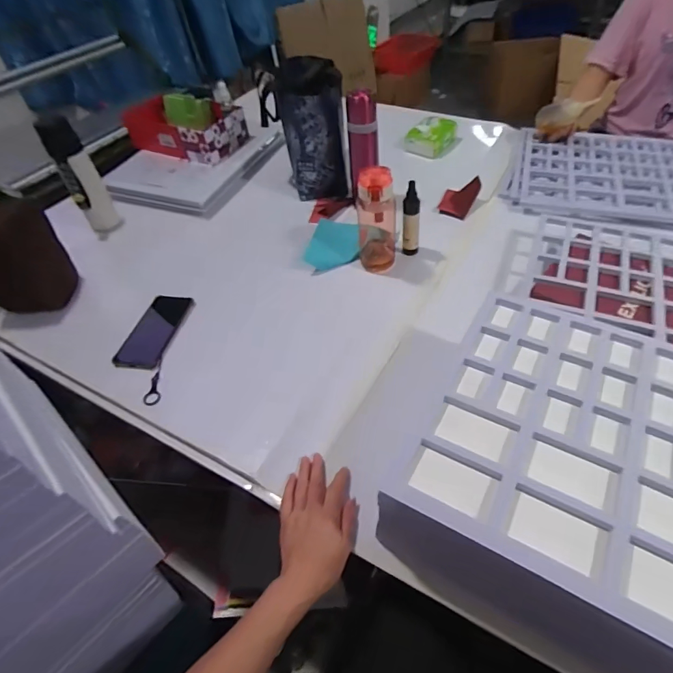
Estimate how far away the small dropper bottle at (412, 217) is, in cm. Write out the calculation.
Edge pixels: (412, 180), (409, 255)
Physical size ≈ 14.9 cm
Size in pixels = √((412 - 409)² + (255 - 180)²) = 75 px
Focal length ≈ 420 px
Depth = focal length × physical size / size in pixels = 420 × 14.9 / 75 = 83.4 cm
